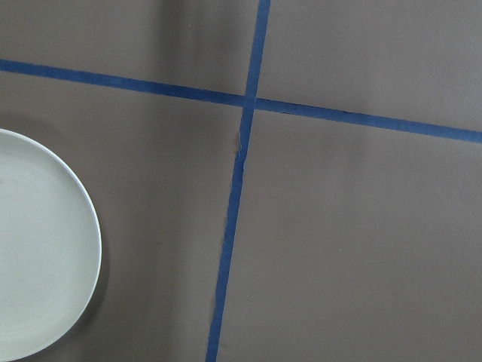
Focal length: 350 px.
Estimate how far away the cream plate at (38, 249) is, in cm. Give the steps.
Actual size ≈ 17.0 cm
Edge pixels: (50, 151), (50, 345)
Apparent size = 345 - 151 = 194 px
Depth = focal length * actual size / apparent size = 350 * 17.0 / 194 = 30.7 cm
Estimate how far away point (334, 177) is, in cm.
31.9
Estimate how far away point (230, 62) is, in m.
0.311
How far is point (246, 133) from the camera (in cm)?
31.5
